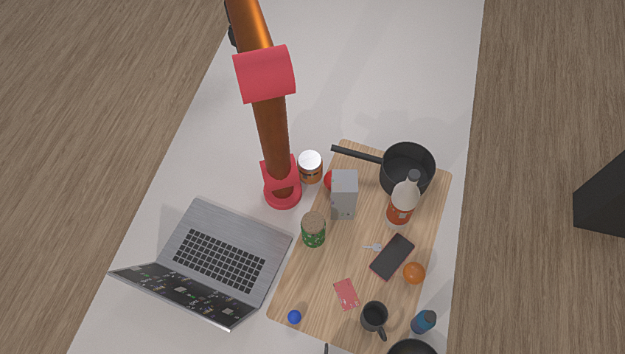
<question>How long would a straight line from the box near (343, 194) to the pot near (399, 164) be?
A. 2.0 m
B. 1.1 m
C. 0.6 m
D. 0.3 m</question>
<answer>D.</answer>
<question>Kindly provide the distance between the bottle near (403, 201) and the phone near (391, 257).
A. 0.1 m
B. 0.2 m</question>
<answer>B.</answer>
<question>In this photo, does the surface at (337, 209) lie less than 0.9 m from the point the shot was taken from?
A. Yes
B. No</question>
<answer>B.</answer>
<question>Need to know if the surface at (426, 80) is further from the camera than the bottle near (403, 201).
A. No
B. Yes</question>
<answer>B.</answer>
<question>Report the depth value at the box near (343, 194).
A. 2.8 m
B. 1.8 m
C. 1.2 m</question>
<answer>C.</answer>
